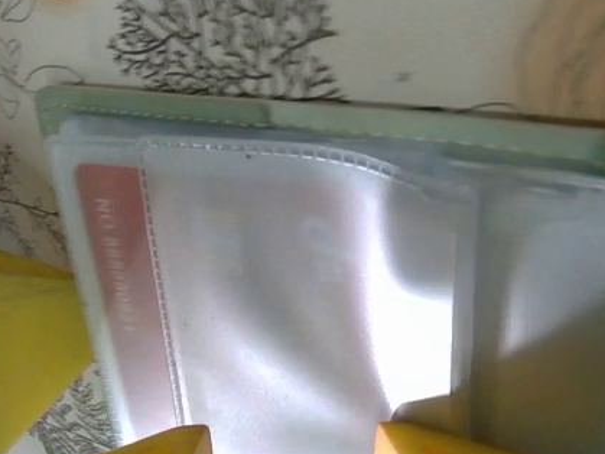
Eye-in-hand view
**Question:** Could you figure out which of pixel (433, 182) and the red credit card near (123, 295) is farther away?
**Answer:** The red credit card near (123, 295).

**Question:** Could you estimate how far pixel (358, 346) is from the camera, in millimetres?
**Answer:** 88 millimetres.

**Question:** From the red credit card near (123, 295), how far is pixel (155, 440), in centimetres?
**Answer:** 3.8 centimetres.

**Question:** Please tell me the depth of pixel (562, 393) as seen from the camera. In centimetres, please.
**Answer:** 7.5 centimetres.

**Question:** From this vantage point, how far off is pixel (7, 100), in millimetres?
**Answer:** 125 millimetres.

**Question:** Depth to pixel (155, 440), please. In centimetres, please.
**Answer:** 8.2 centimetres.

